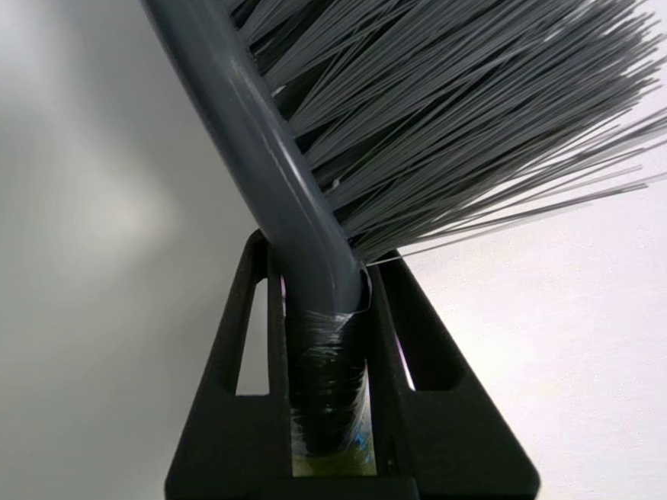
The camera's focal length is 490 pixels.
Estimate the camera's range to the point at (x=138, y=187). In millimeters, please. 162
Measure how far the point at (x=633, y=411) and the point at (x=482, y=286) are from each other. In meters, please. 0.073
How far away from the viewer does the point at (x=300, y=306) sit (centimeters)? 10.2
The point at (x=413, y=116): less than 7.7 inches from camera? Yes.
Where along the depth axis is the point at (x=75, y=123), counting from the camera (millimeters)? 160
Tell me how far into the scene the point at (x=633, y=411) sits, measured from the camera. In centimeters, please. 18.9
